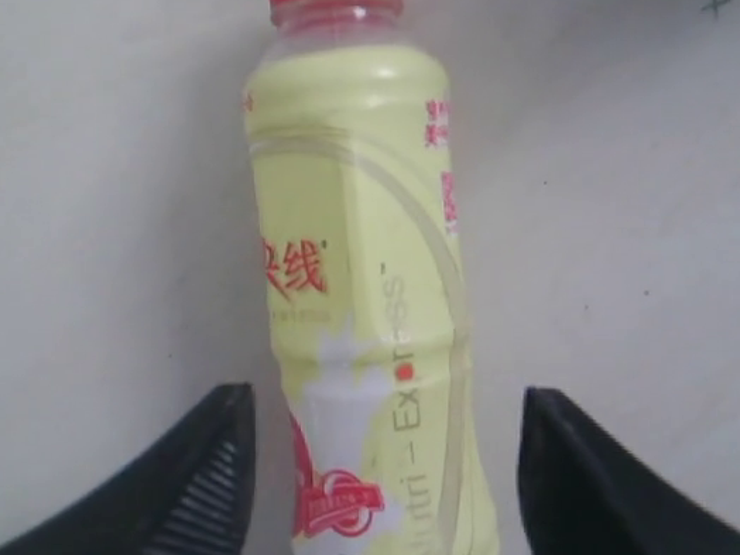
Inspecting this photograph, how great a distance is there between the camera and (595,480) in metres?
0.087

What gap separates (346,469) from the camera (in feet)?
0.649

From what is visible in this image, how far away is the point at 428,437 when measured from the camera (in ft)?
0.644

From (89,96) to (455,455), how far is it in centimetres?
18.2

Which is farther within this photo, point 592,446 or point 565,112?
point 565,112

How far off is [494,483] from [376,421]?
0.081 metres

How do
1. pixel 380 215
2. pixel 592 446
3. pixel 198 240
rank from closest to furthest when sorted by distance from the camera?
pixel 592 446, pixel 380 215, pixel 198 240

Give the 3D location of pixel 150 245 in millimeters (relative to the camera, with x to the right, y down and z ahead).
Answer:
(-81, -12, 260)

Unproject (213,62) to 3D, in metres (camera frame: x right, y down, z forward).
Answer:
(-0.056, -0.077, 0.250)

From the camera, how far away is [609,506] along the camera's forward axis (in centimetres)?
8.1

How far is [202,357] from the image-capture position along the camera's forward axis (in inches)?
10.29

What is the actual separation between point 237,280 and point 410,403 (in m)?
0.093

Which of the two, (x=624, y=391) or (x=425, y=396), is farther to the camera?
(x=624, y=391)

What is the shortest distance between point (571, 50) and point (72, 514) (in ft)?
0.699

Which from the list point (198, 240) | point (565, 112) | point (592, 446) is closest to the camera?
point (592, 446)

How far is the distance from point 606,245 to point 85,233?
18.9 cm

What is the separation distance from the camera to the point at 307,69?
18.6 centimetres

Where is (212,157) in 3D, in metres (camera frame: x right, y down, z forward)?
(-0.057, -0.044, 0.254)

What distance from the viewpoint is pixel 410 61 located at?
19.1 cm

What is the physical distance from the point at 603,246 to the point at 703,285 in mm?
36

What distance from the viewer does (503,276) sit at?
0.803 ft

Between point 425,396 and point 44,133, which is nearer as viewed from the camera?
point 425,396

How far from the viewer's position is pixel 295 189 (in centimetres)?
19.2
